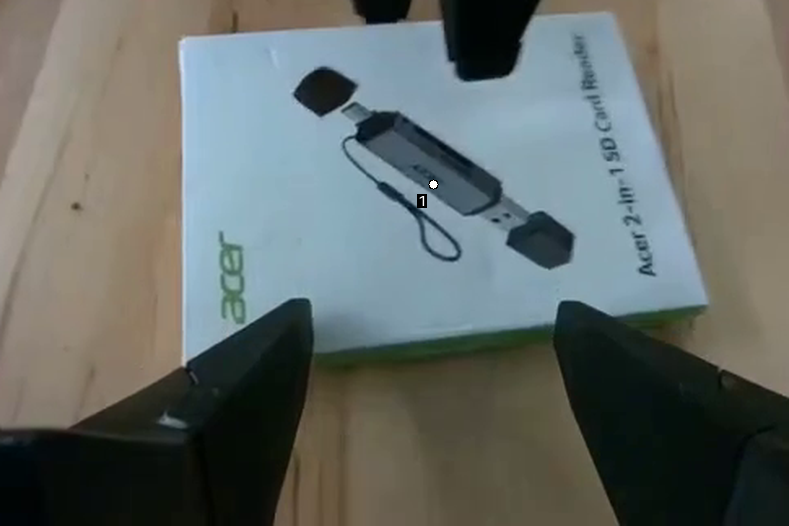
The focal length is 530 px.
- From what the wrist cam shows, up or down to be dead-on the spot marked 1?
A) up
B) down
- A
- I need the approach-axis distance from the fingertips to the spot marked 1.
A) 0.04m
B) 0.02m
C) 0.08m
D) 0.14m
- B
